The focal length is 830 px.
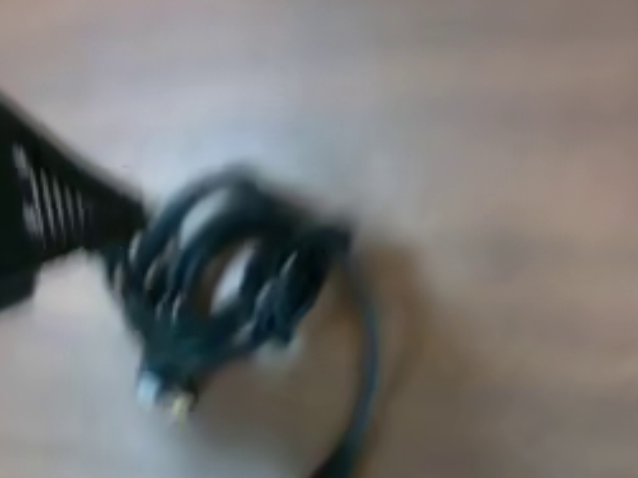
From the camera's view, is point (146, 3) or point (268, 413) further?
point (146, 3)

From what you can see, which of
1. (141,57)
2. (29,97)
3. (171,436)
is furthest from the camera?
(29,97)

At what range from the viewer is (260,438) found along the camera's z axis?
381 millimetres

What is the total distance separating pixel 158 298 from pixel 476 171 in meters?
0.161

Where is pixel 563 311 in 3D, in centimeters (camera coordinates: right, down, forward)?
(9.6, 2.9, 33.0)

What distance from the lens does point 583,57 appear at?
1.171 feet

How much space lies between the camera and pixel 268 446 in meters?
0.378

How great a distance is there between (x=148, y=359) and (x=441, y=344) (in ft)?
0.493

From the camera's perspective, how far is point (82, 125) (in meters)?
0.508

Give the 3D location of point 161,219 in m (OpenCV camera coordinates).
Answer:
(-0.080, -0.009, 0.417)

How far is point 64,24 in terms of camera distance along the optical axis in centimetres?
54.7

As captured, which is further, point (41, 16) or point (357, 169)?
point (41, 16)

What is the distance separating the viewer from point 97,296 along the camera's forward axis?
1.510ft

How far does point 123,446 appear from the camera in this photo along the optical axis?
16.60 inches

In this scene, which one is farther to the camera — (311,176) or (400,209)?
(311,176)

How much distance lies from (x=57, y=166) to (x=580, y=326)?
20.5cm

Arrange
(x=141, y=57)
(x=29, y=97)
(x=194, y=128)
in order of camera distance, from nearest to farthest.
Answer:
(x=194, y=128) → (x=141, y=57) → (x=29, y=97)

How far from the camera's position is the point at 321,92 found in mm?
421

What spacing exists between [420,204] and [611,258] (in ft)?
0.284

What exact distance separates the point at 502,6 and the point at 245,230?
0.154 m

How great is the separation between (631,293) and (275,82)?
0.696ft

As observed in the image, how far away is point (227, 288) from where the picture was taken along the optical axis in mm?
406

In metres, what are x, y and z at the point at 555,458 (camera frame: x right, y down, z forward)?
(0.090, 0.084, 0.315)
